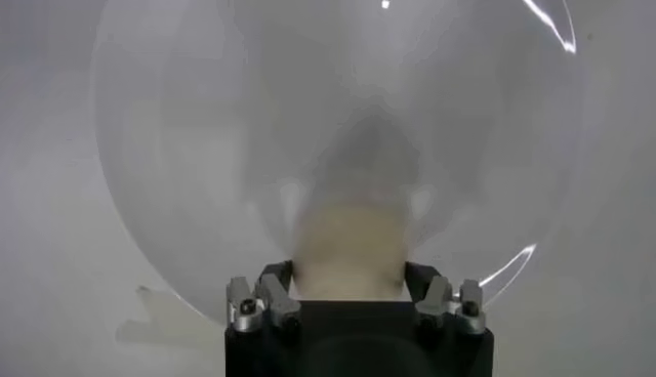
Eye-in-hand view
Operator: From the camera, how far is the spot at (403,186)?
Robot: Around 0.244 meters.
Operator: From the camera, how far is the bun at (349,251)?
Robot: Around 0.227 meters.
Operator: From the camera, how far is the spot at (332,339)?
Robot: Around 0.133 meters.
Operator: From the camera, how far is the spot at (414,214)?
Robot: Around 0.247 meters.
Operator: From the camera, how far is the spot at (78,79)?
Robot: Around 0.223 meters.
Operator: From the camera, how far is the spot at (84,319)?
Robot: Around 0.240 meters.
